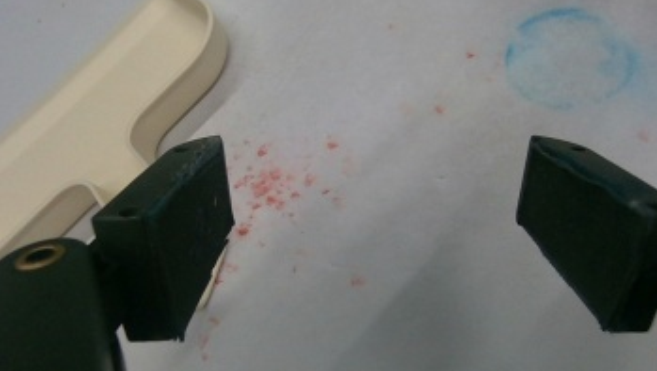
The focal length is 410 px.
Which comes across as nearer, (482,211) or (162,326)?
(162,326)

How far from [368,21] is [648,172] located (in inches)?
5.23

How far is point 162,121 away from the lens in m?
0.200

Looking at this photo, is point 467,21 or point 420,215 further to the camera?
point 467,21

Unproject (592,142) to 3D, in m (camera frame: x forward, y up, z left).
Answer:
(0.137, 0.015, -0.093)

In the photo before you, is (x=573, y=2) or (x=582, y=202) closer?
(x=582, y=202)

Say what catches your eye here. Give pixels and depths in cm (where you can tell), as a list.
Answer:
- dustpan (76, 142): 22.8 cm
- blue ring (569, 59)

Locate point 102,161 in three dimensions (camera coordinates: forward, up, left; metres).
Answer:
(0.215, 0.012, 0.115)

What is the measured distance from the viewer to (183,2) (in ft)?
0.766

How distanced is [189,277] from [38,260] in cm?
2.6

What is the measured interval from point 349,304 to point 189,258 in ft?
0.234

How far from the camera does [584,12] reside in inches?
6.26

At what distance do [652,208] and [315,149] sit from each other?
4.99 inches

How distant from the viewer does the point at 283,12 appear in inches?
8.59

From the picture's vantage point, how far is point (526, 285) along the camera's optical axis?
12.6 cm

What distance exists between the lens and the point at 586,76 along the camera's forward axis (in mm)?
148

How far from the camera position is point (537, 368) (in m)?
0.116

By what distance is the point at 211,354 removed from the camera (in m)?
0.152
